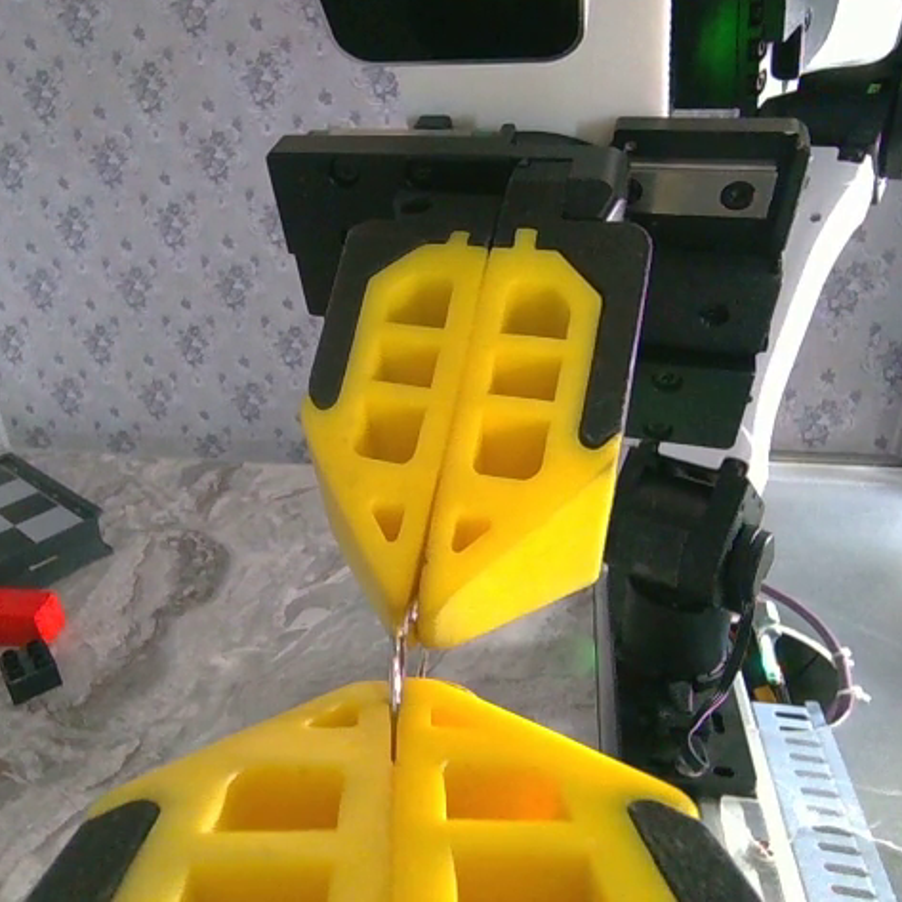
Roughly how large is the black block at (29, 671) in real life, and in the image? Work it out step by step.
Actual size ≈ 3.2 cm
Endpoints: (21, 650), (39, 695)
Apparent size = √((39 − 21)² + (695 − 650)²) = 48 px
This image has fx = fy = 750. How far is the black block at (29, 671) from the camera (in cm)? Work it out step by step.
Distance from the camera = focal length × actual size / apparent size = 750 × 3.2 / 48 = 50.0 cm
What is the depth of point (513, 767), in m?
0.070
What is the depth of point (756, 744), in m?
0.427
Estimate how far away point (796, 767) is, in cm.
40.9
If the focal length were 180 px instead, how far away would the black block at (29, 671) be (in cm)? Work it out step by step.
Distance from the camera = focal length × actual size / apparent size = 180 × 3.2 / 48 = 12.0 cm
